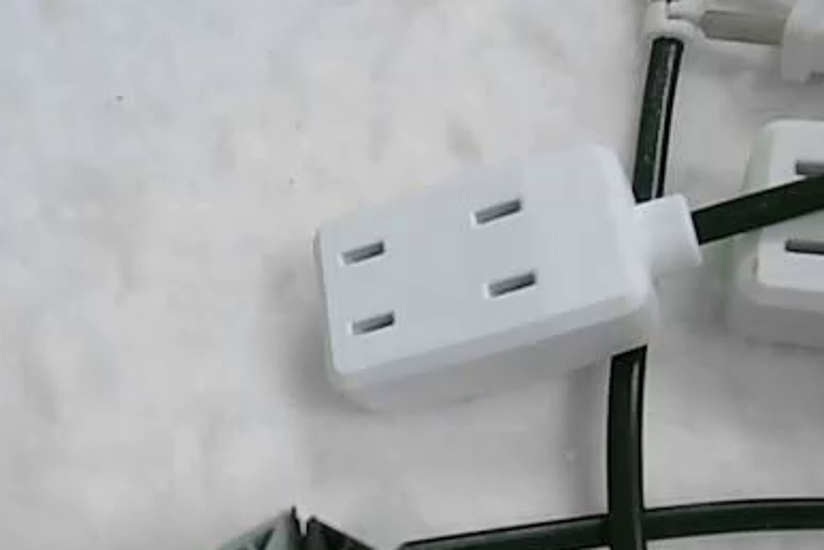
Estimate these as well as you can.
(1) How wide does the white plug at (507, 278) measure (cm)?
Solution: 3.1 cm
(2) Looking at this picture, how long is the white plug at (507, 278) (cm)?
Solution: 5.2 cm
